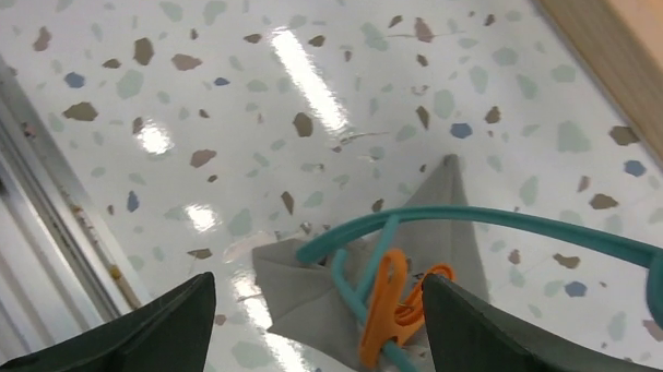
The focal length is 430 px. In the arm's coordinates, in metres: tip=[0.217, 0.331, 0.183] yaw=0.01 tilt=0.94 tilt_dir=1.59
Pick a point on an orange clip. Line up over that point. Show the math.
Orange clip: pixel (394, 319)
Going straight down, the gripper lands at: (324, 272)
Error right in the picture: about 0.032 m
Error up in the picture: about -0.017 m
Picture right, in the arm's axes = (cos(yaw), sin(yaw)) = (cos(0.01), sin(0.01)) = (1.000, 0.010)
Picture up, in the arm's axes = (-sin(yaw), cos(yaw)) = (-0.010, 1.000)
Move = error right * picture right + error up * picture up = 0.032 * (1.000, 0.010) + (-0.017) * (-0.010, 1.000) = (0.032, -0.017) m
Target = tip + move = (0.217, 0.331) + (0.032, -0.017) = (0.249, 0.314) m
Distance to move = sqrt(0.032^2 + (-0.017)^2) = 0.036 m
Already lined up (within 0.02 m)? 0.036 >= 0.02, so no
